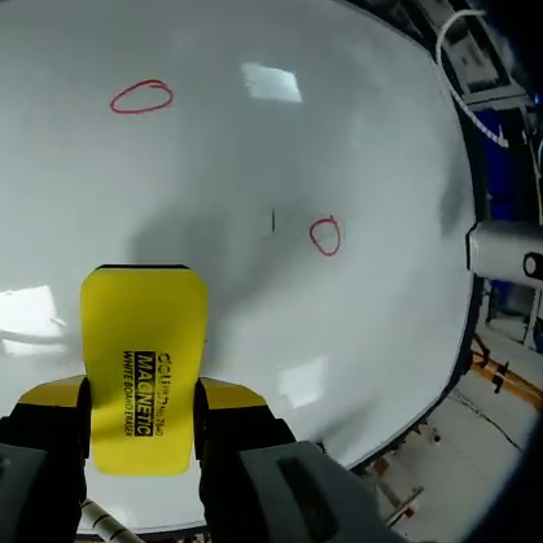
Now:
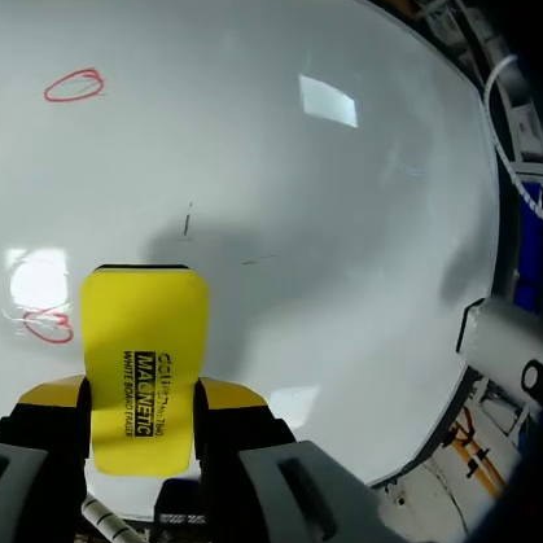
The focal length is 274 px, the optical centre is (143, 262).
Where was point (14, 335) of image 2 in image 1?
hidden
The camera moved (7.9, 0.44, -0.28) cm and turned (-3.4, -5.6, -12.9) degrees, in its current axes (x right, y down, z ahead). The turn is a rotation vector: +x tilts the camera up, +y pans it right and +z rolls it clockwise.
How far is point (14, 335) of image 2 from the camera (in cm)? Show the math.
Same point in image 1: hidden, so can't triangulate
Depth by eye ≈ 18.1 cm
